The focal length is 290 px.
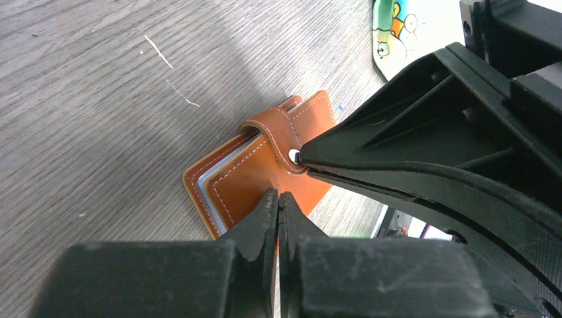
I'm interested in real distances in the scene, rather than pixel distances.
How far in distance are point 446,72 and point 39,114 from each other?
15.3 centimetres

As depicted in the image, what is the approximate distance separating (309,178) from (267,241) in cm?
10.2

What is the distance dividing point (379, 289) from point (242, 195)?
4.49 inches

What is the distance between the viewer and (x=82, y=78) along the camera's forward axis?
0.104 meters

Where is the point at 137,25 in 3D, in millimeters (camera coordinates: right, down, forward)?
(-59, -56, 118)

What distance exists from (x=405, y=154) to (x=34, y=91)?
0.438ft

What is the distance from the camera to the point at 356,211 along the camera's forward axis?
295mm

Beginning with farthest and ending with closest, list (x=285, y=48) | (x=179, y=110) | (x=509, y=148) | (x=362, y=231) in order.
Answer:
(x=362, y=231), (x=285, y=48), (x=179, y=110), (x=509, y=148)

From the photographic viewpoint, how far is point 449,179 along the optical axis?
83 millimetres

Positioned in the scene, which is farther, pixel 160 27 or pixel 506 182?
pixel 160 27

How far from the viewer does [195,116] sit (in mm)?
142

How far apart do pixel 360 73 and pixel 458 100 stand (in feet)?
0.605

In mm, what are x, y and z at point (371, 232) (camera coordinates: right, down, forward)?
(105, 83, 330)

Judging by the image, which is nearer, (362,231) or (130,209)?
(130,209)

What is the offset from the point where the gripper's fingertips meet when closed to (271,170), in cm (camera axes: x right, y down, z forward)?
(-0.3, -1.3, 0.5)

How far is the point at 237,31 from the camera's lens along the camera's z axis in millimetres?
159

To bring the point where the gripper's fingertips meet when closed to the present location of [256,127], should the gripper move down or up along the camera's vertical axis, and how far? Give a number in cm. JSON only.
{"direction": "up", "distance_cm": 3.6}

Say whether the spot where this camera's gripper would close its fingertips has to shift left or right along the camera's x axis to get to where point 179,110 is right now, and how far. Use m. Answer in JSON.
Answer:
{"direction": "left", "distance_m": 0.045}

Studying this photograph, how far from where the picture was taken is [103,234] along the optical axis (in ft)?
0.371

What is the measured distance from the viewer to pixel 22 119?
9.2 cm

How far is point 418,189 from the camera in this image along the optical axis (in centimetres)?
10.0

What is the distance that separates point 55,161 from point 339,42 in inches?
8.70

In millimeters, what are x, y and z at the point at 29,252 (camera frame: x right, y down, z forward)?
(-85, 31, 96)

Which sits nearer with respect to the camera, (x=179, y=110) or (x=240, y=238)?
(x=240, y=238)

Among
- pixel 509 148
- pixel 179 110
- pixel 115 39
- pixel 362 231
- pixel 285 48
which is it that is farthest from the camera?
pixel 362 231

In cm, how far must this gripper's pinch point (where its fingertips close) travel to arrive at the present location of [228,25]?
9.5

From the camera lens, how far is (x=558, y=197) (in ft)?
0.224
